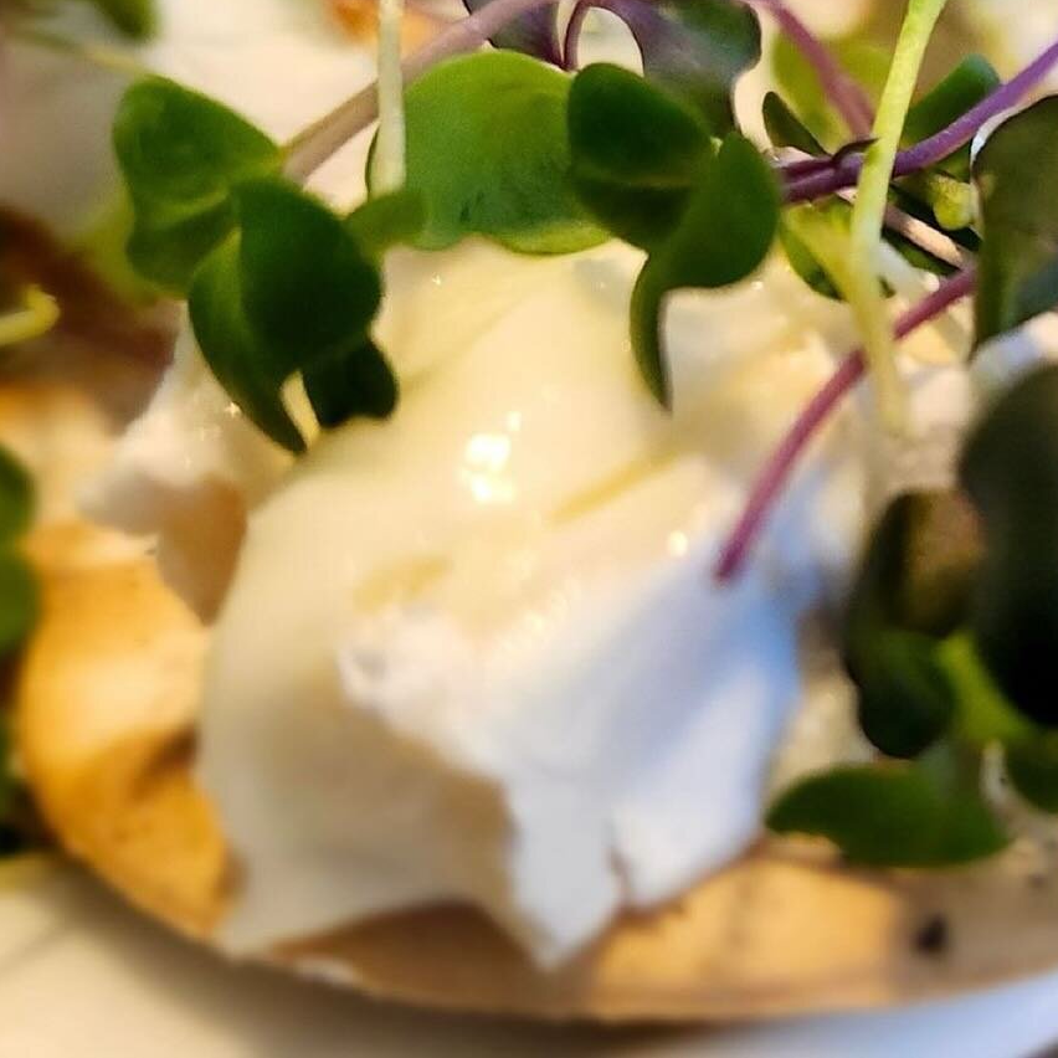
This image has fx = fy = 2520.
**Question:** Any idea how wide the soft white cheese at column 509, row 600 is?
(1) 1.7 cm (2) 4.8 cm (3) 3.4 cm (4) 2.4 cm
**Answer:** (3) 3.4 cm

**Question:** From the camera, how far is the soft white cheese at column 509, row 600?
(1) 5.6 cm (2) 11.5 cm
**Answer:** (2) 11.5 cm

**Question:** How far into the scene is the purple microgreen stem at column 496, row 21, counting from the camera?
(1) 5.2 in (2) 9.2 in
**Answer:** (1) 5.2 in

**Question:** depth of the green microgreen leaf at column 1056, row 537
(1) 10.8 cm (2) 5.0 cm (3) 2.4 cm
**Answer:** (1) 10.8 cm

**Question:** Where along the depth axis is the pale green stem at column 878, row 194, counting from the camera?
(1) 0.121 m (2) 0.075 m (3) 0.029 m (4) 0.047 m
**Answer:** (1) 0.121 m

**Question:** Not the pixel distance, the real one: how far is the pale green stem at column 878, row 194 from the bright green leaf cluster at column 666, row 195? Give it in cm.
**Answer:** 1.0 cm

